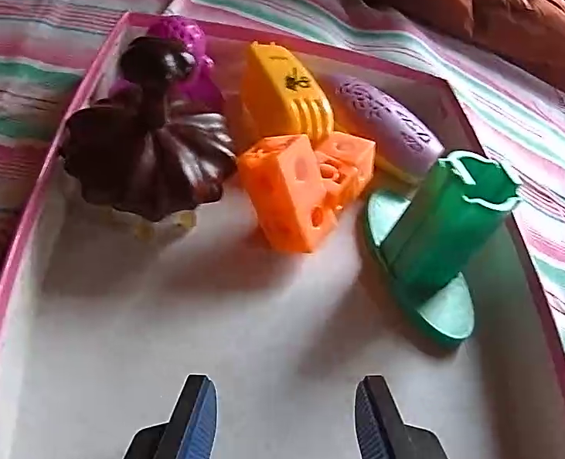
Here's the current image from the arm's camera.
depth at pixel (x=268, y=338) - 15.9 centimeters
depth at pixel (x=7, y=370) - 11.5 centimeters
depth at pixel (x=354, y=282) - 18.4 centimeters
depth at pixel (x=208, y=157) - 16.0 centimeters
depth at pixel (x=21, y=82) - 21.8 centimeters
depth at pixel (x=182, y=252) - 17.2 centimeters
